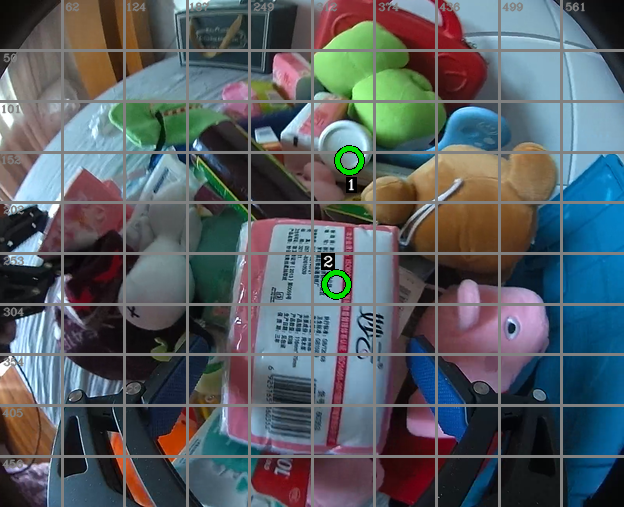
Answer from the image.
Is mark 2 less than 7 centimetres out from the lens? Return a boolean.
False
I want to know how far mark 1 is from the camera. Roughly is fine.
22 centimetres.
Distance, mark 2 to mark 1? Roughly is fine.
16 centimetres.
